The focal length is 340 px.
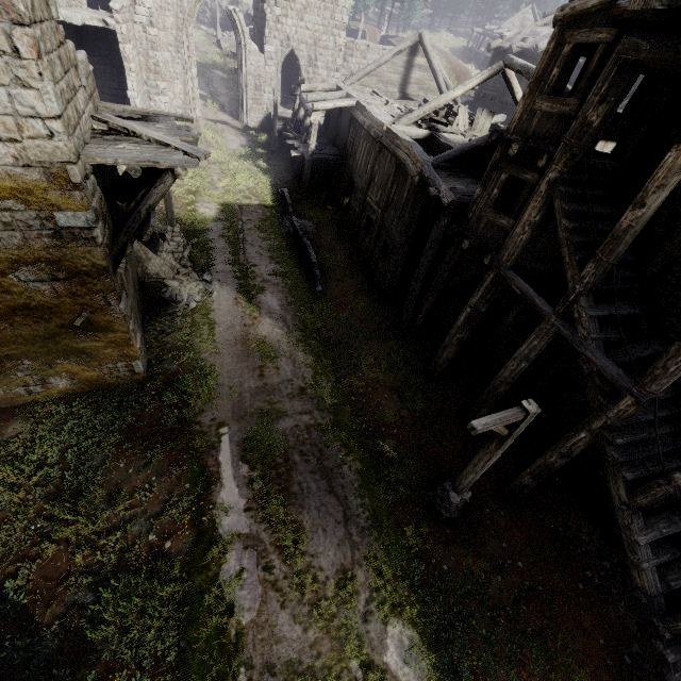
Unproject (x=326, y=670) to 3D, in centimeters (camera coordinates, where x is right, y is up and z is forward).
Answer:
(-29, -667, 688)

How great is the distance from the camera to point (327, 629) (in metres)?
7.34

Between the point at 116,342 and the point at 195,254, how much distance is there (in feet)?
24.2

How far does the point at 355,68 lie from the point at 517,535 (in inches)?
1345

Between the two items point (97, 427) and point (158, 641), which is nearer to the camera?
point (158, 641)

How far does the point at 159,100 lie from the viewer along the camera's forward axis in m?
24.7

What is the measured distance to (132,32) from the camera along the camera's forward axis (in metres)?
21.2

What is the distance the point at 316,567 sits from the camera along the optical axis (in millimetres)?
8102

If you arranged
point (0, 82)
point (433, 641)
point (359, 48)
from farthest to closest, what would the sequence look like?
point (359, 48) → point (433, 641) → point (0, 82)

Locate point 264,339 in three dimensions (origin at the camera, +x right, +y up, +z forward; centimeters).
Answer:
(-288, 2, 1289)

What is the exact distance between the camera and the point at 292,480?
9.45 m

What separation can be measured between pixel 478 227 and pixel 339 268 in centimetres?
751

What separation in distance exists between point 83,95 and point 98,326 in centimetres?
565

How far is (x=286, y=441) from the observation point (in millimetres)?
10242

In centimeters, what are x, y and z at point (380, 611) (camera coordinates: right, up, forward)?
(90, -611, 768)

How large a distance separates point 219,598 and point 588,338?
32.8 ft

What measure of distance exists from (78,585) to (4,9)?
10626 millimetres

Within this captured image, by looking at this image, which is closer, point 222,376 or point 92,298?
point 92,298

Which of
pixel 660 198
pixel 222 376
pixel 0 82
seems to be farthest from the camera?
pixel 222 376

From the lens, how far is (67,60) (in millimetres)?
7324

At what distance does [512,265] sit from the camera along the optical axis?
9.73m

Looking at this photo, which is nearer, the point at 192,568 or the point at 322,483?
the point at 192,568

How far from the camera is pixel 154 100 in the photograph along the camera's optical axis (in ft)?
81.0
